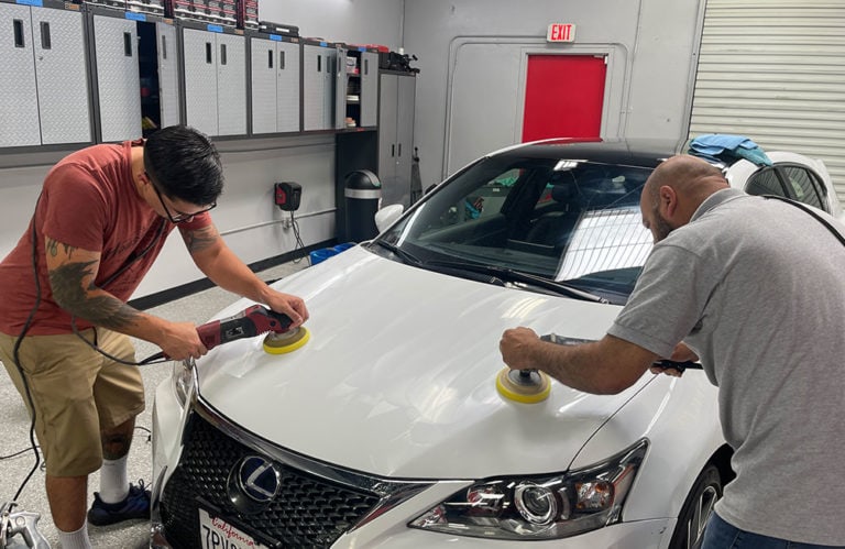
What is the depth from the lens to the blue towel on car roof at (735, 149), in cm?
270.3
